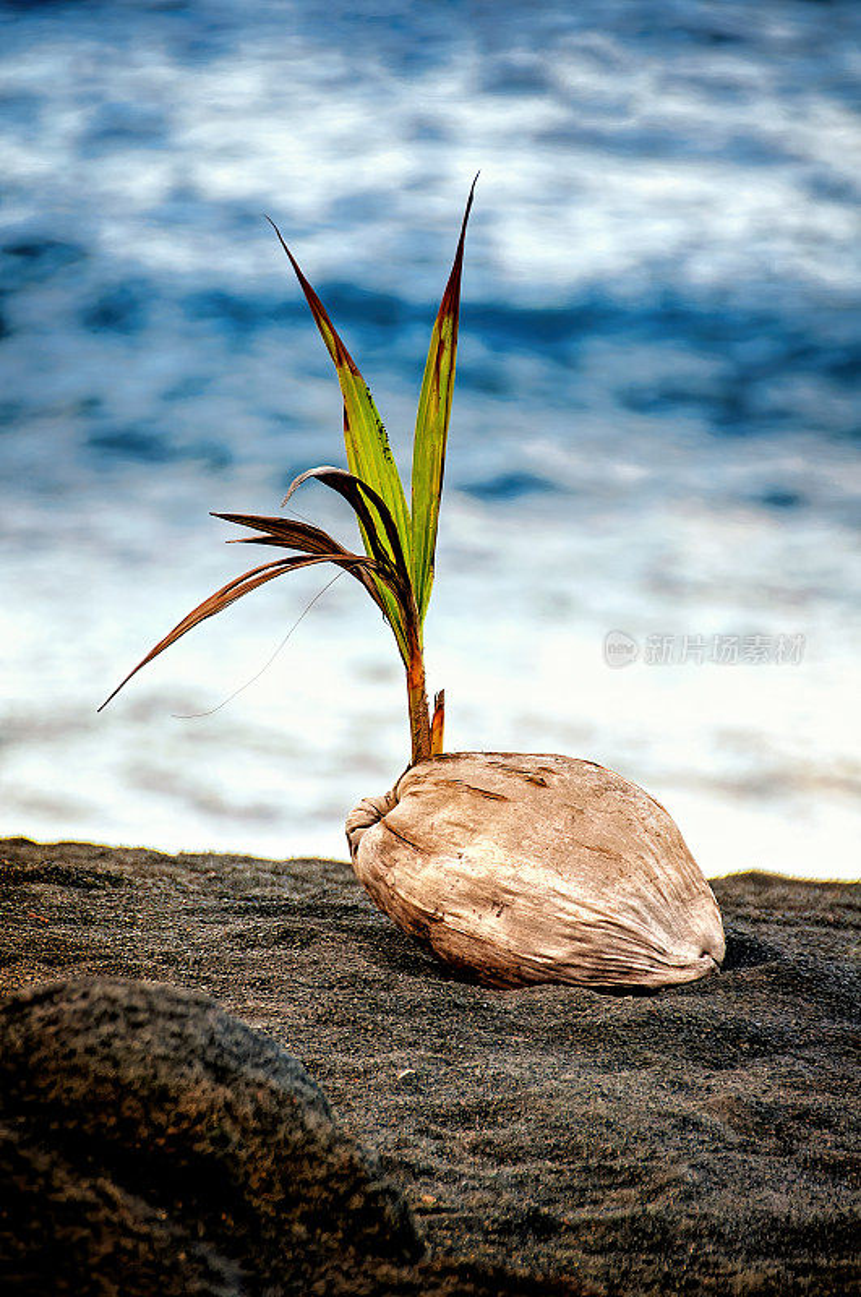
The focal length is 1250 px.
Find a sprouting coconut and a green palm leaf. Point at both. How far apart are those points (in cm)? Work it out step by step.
Sprouting coconut: pixel (482, 813), depth ≈ 77.8 cm
Green palm leaf: pixel (435, 430), depth ≈ 89.0 cm
Offset across the image ≈ 25.9 cm
Depth offset = 89.0 - 77.8 = 11.2 cm
Distance = √(offset across the image² + depth offset²) = √(25.9² + 11.2²) = 28.2 cm
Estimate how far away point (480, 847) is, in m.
0.762
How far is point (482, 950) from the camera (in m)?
0.754
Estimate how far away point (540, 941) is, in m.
0.744
